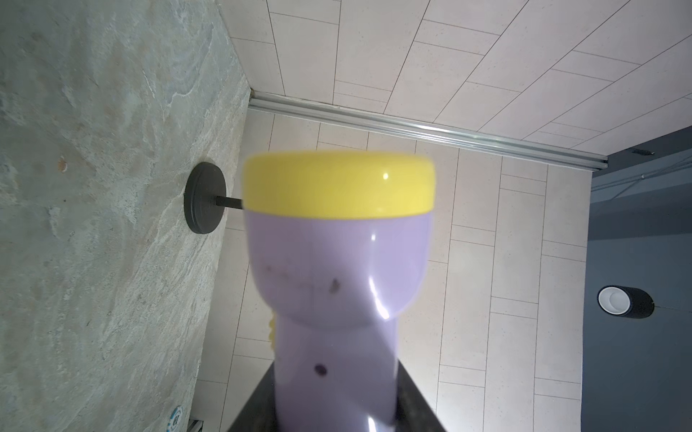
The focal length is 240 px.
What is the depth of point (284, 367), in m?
0.067
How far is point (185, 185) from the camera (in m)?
0.356
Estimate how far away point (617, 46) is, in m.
0.374
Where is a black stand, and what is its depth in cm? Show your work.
Position in the image: (205, 200)
Endpoints: (189, 175), (220, 221)
Span in the image = sqrt((220 - 189)^2 + (221 - 175)^2) = 55 px
True span ≈ 9.7 cm
Distance = focal length * true span / span in the image = 240 * 9.7 / 55 = 42.3 cm
